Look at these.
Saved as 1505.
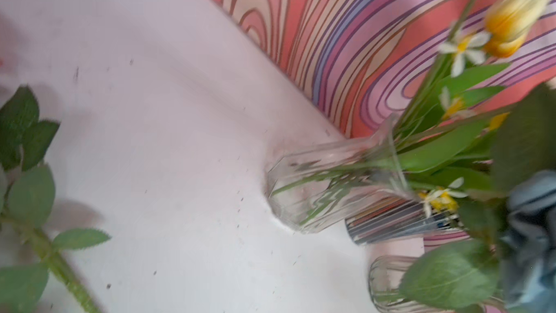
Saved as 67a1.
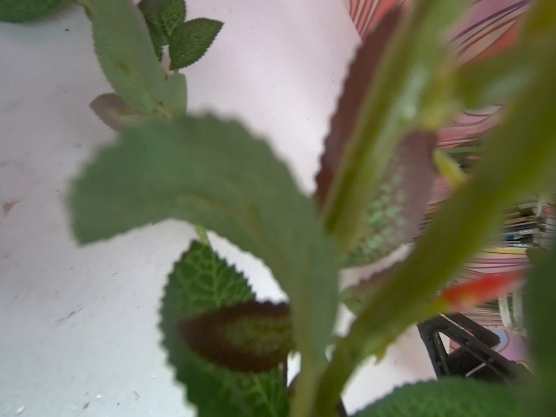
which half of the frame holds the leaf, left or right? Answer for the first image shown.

Right.

